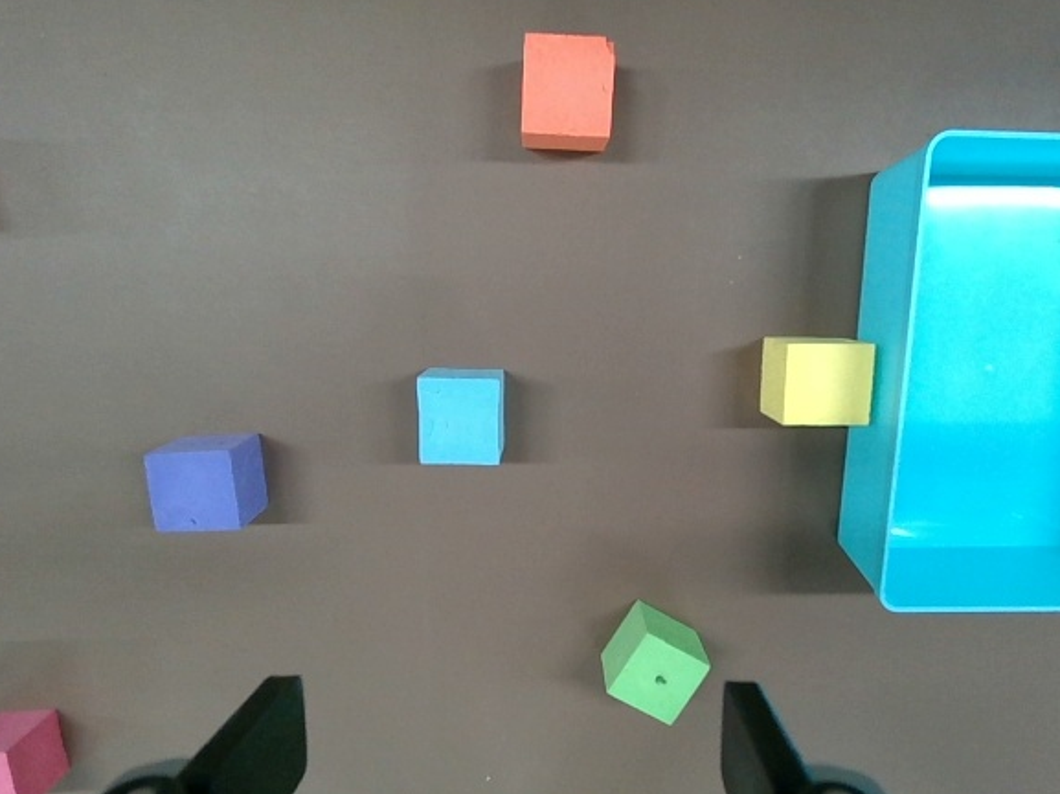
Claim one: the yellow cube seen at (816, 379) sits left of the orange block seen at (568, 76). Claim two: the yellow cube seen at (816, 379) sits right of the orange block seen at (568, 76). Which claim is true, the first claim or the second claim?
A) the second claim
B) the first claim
A
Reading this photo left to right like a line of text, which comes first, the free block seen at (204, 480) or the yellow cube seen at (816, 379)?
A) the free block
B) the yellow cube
A
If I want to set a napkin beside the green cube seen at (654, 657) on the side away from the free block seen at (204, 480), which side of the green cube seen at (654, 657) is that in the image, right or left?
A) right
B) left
A
